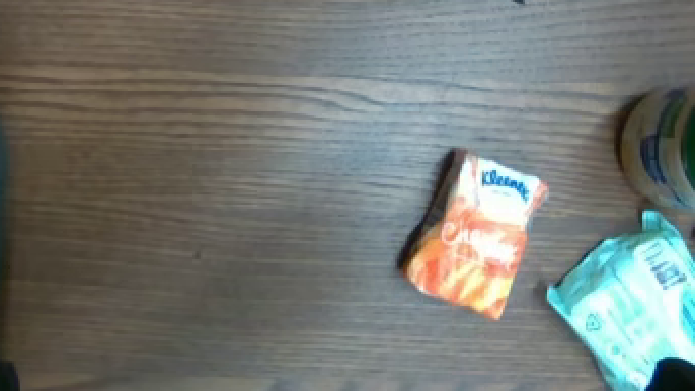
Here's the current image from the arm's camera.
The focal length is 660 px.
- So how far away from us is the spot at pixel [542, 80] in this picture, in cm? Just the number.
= 35.9
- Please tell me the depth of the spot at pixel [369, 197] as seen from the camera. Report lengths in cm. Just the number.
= 35.7
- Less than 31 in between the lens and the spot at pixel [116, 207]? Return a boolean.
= true
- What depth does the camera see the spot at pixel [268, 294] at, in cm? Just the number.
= 35.7
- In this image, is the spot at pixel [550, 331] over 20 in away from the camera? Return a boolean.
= false
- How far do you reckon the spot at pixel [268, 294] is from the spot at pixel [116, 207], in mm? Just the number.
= 93
